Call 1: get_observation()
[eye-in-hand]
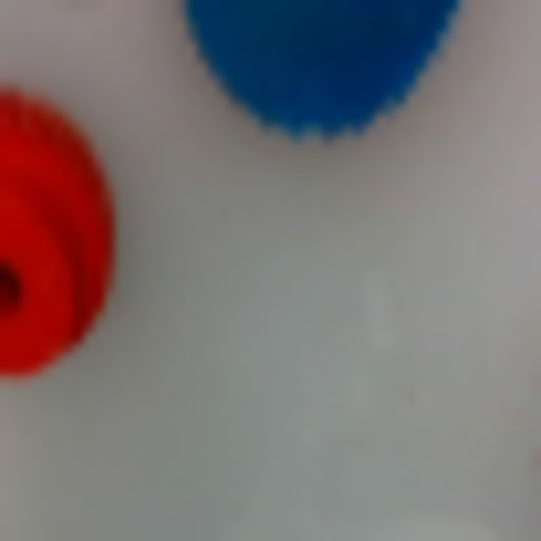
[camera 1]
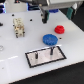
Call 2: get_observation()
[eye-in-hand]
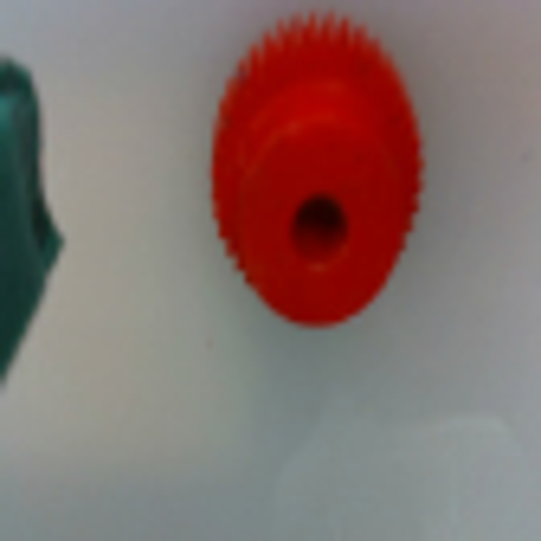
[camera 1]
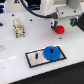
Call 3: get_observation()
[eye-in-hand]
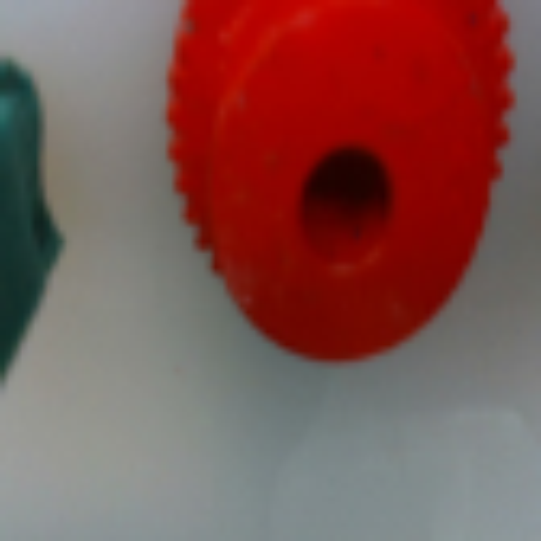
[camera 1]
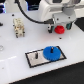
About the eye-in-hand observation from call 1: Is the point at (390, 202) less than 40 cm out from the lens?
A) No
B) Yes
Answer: B
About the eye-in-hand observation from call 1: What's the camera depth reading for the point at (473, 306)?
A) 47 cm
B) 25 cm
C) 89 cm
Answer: B
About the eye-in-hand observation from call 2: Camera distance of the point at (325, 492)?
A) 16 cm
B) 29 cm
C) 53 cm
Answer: B
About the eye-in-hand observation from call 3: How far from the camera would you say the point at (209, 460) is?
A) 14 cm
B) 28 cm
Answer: B
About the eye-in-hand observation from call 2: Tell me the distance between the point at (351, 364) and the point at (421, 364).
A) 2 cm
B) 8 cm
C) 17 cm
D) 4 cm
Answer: D
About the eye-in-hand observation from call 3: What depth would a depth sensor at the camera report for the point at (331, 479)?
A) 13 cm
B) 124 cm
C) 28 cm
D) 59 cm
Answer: C
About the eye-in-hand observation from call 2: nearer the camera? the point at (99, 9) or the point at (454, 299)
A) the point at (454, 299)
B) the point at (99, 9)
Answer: B
